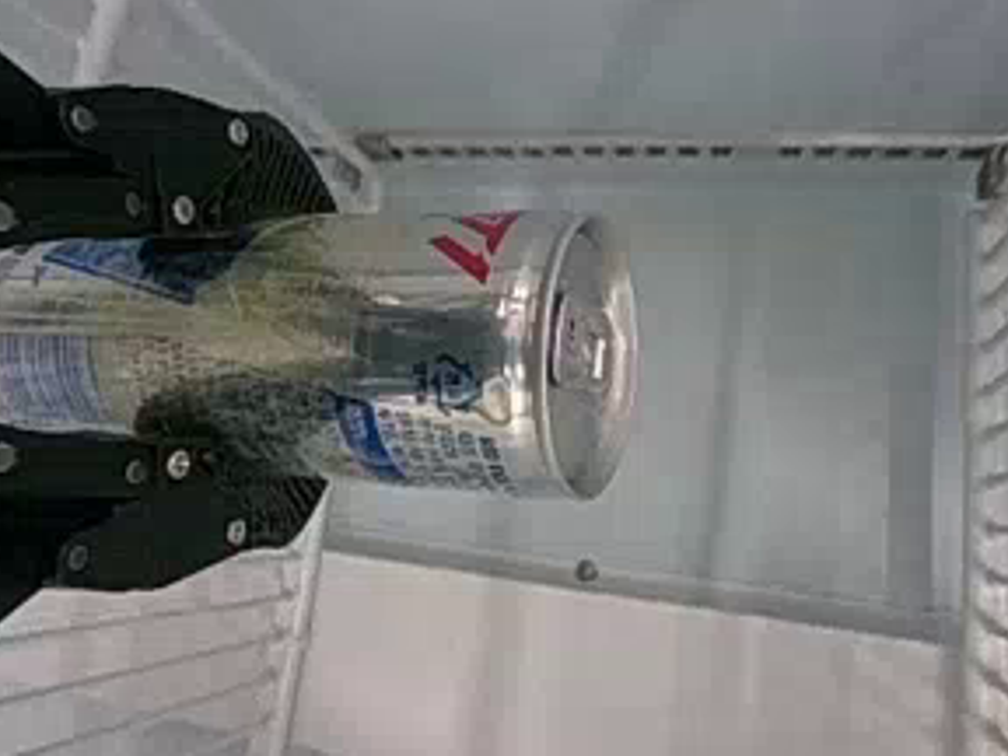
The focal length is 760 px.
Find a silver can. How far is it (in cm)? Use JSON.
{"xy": [397, 355], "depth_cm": 13.0}
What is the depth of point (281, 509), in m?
0.159
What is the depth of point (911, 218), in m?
0.330
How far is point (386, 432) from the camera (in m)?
0.131
